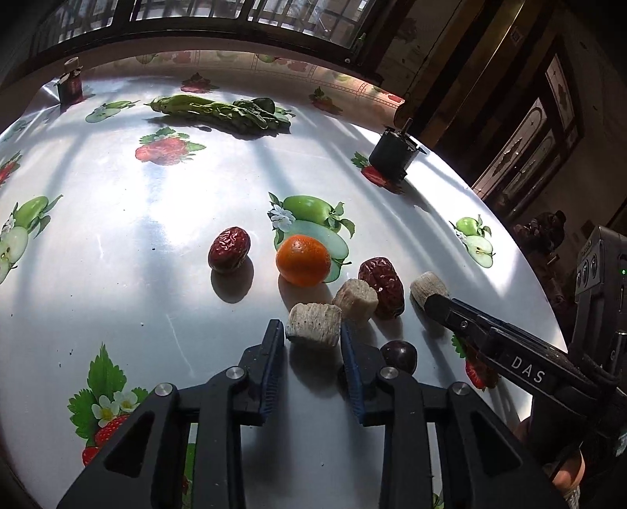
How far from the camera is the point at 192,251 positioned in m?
0.135

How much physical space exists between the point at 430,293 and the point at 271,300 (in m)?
0.118

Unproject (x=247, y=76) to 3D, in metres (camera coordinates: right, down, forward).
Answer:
(-0.127, -0.368, 0.355)

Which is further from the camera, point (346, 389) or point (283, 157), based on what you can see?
point (283, 157)

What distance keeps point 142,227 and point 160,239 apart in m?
0.019

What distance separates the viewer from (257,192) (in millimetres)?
190

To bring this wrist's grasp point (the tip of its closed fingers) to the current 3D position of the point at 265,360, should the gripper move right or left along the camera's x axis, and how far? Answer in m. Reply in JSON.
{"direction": "left", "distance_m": 0.018}

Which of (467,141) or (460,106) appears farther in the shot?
(467,141)

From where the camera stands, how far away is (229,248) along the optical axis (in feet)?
0.415

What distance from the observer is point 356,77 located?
0.926 meters

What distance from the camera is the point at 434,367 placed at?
0.148m

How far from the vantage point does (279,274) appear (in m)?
0.150

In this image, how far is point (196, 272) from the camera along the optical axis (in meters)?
0.129

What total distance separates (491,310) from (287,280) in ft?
0.795

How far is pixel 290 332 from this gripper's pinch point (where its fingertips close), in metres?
0.020

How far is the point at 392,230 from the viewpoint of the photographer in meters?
0.230

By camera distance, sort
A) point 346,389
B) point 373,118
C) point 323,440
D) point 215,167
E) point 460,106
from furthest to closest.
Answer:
point 460,106
point 373,118
point 215,167
point 346,389
point 323,440

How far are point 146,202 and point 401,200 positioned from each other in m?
0.274

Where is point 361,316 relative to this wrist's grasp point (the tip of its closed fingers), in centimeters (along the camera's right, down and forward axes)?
(2.9, -0.4, 0.5)

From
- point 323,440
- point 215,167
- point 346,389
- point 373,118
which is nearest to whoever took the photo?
point 323,440

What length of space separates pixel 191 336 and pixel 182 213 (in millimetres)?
88

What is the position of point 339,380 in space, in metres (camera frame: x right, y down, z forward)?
(0.015, 0.065, 0.122)

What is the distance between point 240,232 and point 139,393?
0.343 ft

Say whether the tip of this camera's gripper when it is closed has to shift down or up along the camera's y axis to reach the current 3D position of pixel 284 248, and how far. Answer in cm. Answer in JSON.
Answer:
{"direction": "up", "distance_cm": 4.4}

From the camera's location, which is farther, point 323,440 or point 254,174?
point 254,174

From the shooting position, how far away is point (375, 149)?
1.006ft

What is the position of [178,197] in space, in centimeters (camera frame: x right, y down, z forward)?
(-10.0, -4.9, 15.5)
